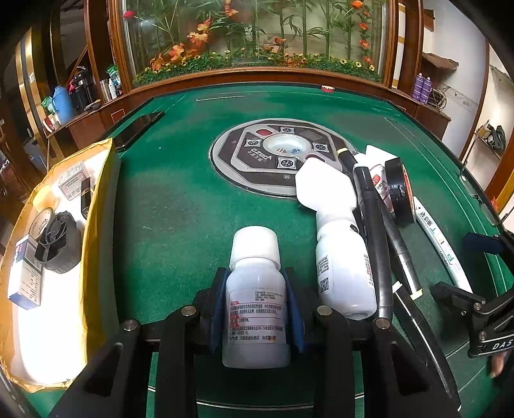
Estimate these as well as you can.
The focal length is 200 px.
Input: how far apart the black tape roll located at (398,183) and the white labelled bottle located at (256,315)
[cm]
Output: 14.0
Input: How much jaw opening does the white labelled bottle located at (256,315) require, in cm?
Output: 3.0
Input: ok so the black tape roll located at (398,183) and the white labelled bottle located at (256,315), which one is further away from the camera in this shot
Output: black tape roll
